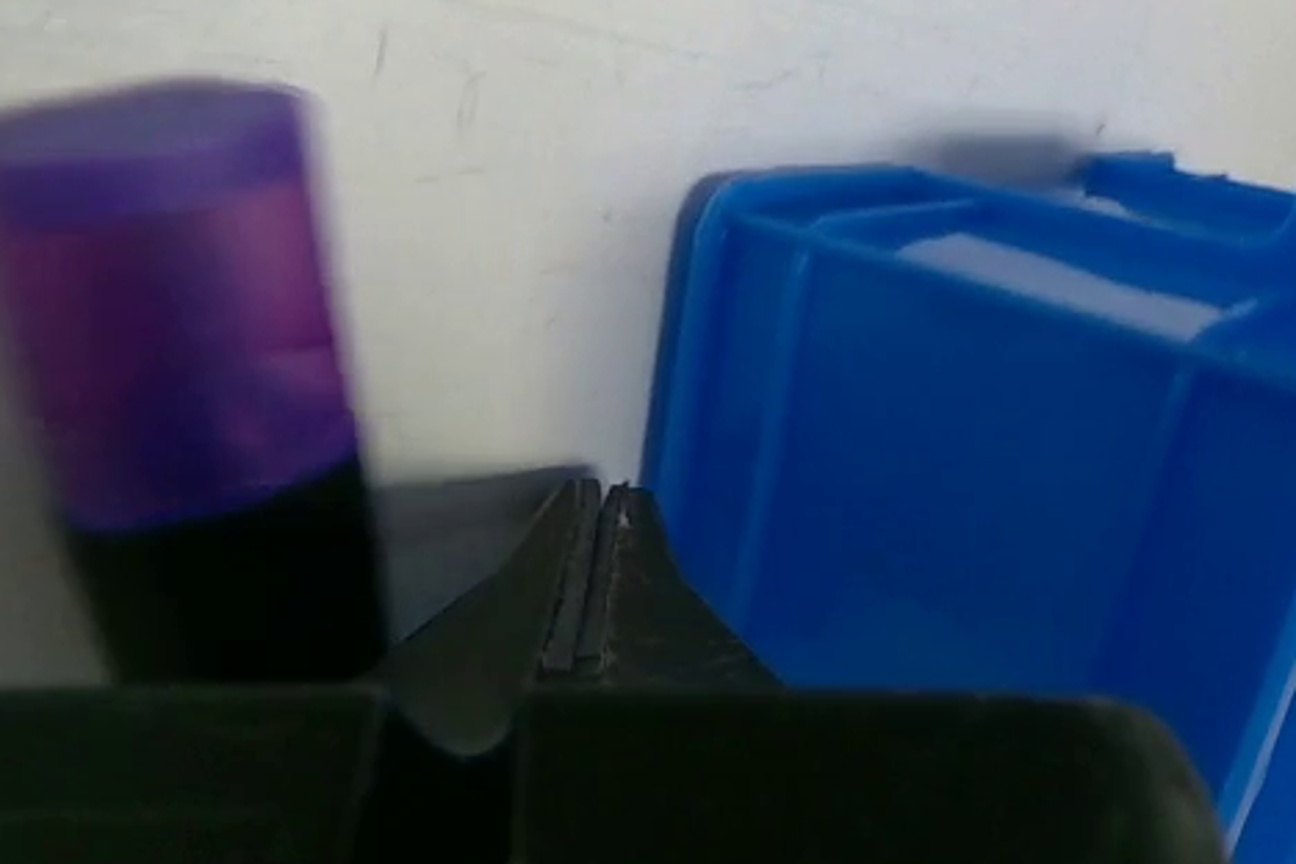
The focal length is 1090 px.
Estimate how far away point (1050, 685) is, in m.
0.124
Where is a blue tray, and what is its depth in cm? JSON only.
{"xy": [1122, 430], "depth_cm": 11.4}
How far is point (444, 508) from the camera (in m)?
0.134
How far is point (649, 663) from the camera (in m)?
0.085
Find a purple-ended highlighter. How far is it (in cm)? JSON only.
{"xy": [139, 242], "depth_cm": 8.9}
